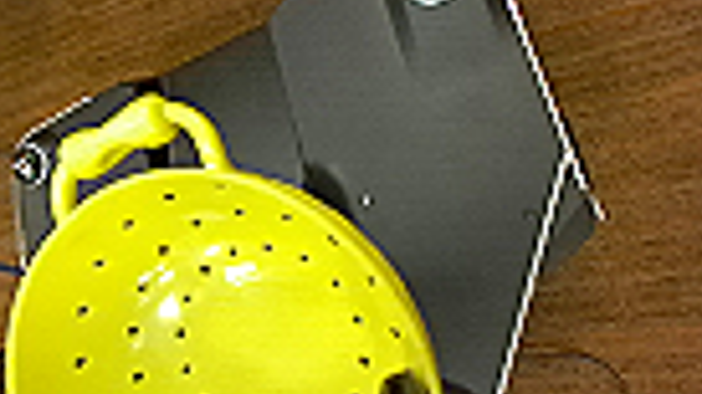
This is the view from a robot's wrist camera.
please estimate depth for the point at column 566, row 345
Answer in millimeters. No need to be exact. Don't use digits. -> Six hundred thirty-one millimetres
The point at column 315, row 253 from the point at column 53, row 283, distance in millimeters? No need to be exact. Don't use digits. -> Seventy-six millimetres
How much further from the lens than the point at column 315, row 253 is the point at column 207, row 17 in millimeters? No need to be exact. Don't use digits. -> Six hundred twenty-nine millimetres
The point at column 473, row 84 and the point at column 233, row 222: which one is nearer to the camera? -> The point at column 233, row 222
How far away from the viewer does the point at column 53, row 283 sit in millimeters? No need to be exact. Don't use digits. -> One hundred thirty-three millimetres
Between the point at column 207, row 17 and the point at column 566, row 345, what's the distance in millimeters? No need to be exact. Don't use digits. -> Seven hundred forty-seven millimetres
